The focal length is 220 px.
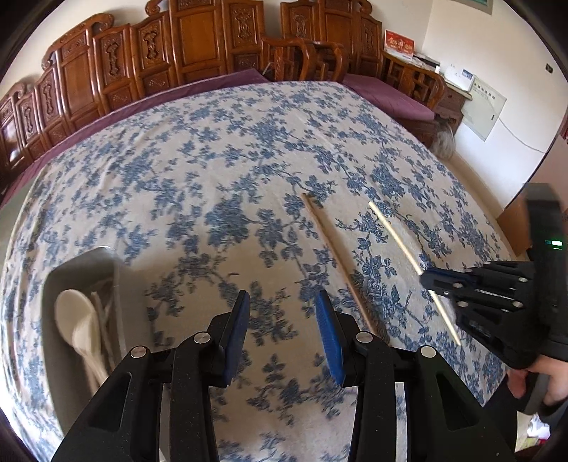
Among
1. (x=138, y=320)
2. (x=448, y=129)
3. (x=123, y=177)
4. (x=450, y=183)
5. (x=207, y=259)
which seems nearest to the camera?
(x=138, y=320)

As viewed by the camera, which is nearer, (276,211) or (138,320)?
(138,320)

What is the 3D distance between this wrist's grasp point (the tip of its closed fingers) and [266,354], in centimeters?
6.8

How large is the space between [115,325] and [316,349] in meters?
0.20

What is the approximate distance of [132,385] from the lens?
47mm

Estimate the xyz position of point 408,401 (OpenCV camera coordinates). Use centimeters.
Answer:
(4.5, 5.8, 5.4)

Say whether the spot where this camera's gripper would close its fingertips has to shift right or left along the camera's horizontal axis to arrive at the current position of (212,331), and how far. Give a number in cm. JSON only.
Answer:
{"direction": "left", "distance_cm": 3.1}

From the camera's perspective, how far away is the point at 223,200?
0.25 m

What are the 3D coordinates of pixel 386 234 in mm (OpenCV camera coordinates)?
(119, -8, 235)

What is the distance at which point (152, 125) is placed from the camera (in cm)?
35.2

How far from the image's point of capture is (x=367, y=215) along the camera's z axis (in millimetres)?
249

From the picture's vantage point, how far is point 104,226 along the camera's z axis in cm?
21.9

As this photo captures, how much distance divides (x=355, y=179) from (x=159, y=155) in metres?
0.31

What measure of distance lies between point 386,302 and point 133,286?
23.9 cm

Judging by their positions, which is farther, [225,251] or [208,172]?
[208,172]

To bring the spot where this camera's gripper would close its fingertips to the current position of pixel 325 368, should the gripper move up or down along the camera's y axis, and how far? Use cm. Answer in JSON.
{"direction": "down", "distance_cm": 7.1}

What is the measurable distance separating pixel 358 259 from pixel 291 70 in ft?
2.57

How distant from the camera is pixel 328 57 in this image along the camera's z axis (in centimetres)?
61.8

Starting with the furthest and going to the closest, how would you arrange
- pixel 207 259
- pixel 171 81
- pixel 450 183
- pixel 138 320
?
pixel 171 81
pixel 450 183
pixel 207 259
pixel 138 320

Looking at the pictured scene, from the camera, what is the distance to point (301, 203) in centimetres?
25.2

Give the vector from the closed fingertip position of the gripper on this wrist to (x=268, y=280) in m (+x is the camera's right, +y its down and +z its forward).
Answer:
(-0.014, 0.001, 0.068)

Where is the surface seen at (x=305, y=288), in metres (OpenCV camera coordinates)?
(0.020, 0.043, 0.197)

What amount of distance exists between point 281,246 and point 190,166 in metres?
0.18

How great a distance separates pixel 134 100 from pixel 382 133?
1167 millimetres

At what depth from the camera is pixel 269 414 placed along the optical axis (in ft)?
0.44

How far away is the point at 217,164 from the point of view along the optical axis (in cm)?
28.1

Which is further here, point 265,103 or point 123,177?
point 265,103
